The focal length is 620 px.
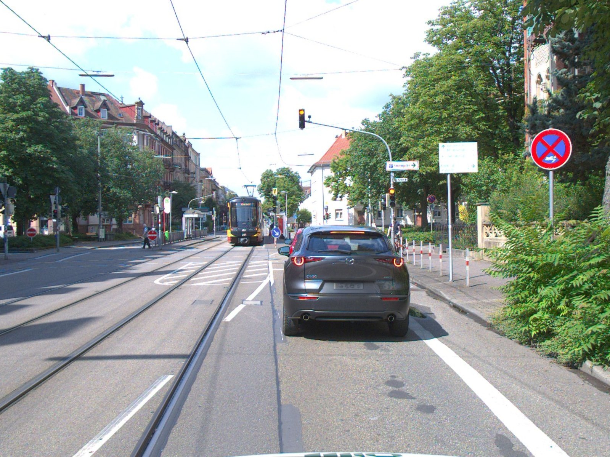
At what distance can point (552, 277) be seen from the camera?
8.29 meters

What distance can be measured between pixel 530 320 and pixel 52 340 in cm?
659

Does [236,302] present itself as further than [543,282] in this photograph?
Yes

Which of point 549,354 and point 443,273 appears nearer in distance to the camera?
point 549,354

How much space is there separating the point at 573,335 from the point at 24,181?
47071 mm

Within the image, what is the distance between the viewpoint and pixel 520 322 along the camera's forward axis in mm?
8960

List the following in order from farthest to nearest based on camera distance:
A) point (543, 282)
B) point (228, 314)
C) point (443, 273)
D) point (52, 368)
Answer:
point (443, 273) → point (228, 314) → point (543, 282) → point (52, 368)

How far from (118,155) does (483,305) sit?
62081 millimetres

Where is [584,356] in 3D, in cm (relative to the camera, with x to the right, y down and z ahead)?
(318, 139, 693)

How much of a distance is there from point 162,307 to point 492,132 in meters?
27.8

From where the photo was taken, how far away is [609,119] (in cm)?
810

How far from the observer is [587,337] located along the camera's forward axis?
706cm

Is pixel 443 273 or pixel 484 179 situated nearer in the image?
pixel 443 273

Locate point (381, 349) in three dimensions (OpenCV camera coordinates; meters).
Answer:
(0.97, 1.46, 7.74)

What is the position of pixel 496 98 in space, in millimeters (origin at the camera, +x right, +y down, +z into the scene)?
(10932, -7070, 34752)

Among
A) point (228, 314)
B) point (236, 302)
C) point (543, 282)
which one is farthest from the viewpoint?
point (236, 302)

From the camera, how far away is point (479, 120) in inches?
1369

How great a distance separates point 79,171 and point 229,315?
159 feet

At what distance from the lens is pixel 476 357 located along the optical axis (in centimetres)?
747

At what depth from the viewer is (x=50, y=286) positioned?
16947 mm

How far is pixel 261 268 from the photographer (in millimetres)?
21562

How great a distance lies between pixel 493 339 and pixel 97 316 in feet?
21.6

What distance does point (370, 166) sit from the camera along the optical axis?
46950 millimetres
